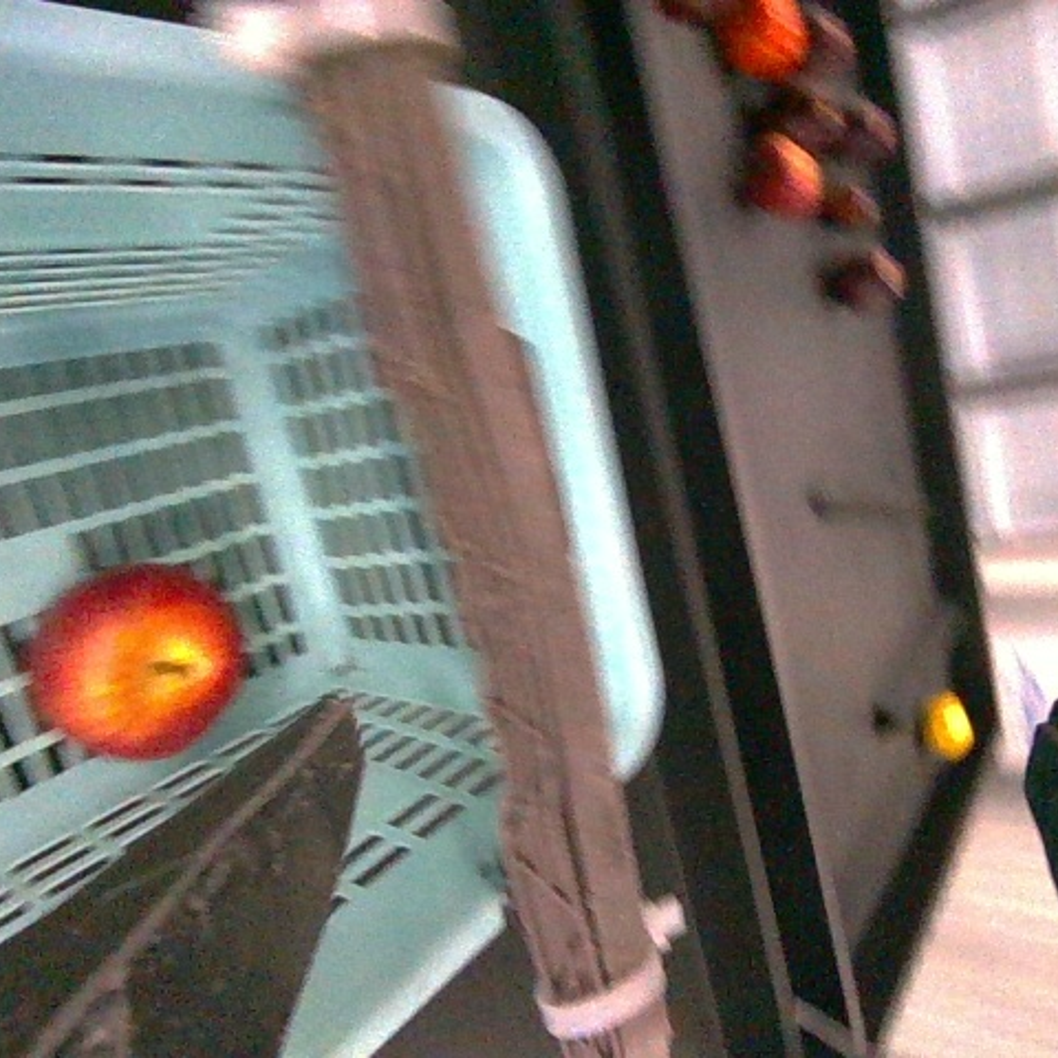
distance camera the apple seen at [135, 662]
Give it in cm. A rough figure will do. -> Approx. 35 centimetres.
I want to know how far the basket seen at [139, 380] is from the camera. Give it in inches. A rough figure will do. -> Approx. 16 inches.
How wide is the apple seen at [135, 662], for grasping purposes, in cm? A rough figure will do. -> Approx. 8 centimetres.
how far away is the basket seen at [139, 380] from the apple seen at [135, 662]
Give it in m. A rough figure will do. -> Approx. 0.14 metres.
